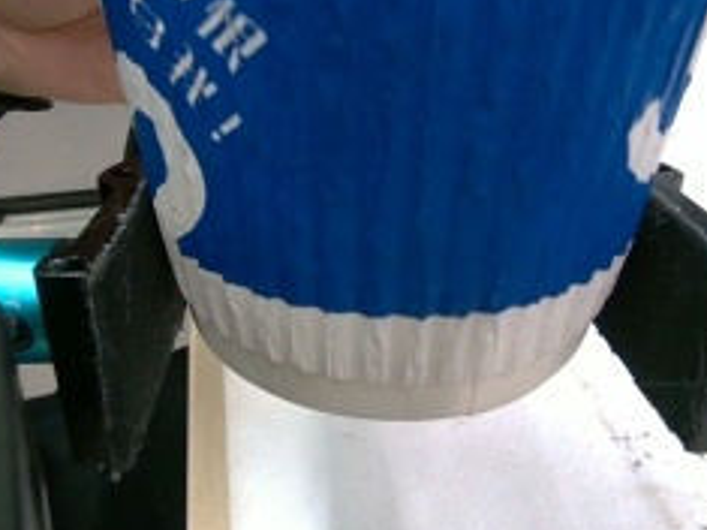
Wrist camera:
Relative to the camera, the cup at column 398, row 97 sits at a depth of 7 cm.
Of the surface at column 648, row 79 and the surface at column 224, row 408, the camera is closer to the surface at column 648, row 79.
The surface at column 85, row 293 appears at a camera distance of 7 cm.
Comparing how far the surface at column 227, row 82 and the surface at column 85, row 435 are from the camera, the nearer is the surface at column 227, row 82.
In this photo, of the surface at column 19, row 124 and the surface at column 139, row 362, the more distant one is the surface at column 19, row 124.
distance from the surface at column 227, row 82 to the cup at column 398, row 97 is roughly 2 cm
